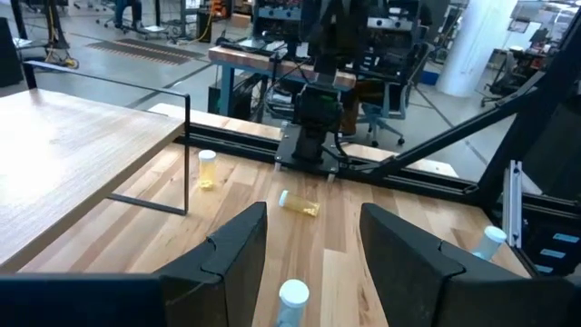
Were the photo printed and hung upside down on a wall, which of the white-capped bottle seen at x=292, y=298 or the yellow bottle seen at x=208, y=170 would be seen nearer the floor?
the yellow bottle

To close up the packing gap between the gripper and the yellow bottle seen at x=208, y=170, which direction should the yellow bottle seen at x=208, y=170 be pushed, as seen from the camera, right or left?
right

